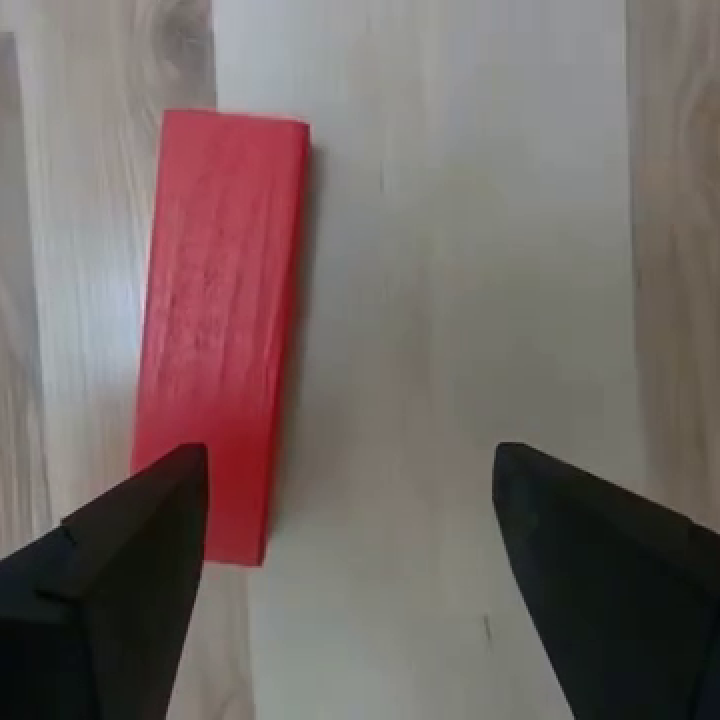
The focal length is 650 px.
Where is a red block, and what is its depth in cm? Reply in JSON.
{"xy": [233, 157], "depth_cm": 12.4}
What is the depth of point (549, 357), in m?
0.141
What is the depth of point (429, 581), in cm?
14.6
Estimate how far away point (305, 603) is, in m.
0.148
